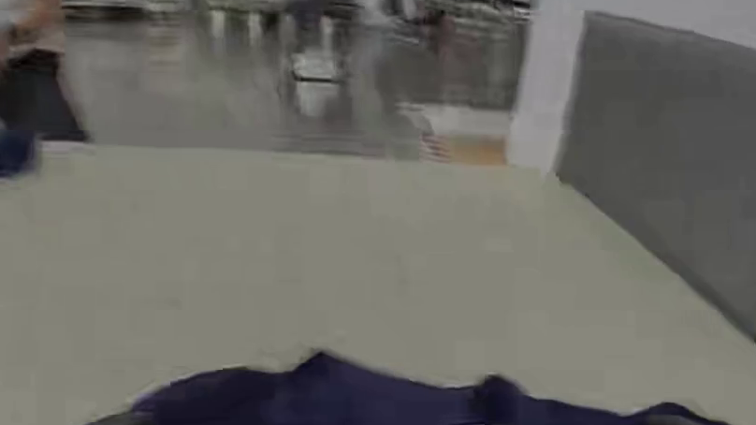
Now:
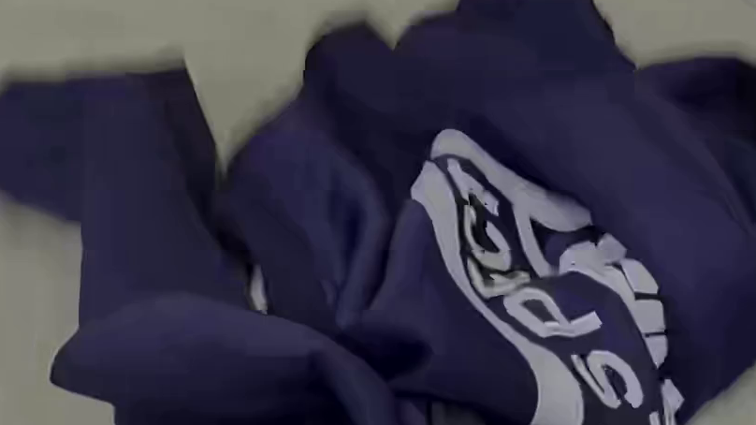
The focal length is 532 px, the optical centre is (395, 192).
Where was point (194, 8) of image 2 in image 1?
[146, 302]
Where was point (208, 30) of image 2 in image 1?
[153, 326]
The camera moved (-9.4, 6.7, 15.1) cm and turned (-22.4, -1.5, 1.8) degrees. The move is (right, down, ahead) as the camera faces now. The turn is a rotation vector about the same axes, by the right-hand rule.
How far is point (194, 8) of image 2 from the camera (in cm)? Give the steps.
In image 1: (146, 302)
Lens distortion: too large to triangulate
Estimated depth: about 40.9 cm
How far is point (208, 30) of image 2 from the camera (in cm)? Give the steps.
In image 1: (153, 326)
Lens distortion: too large to triangulate
Estimated depth: about 38.3 cm
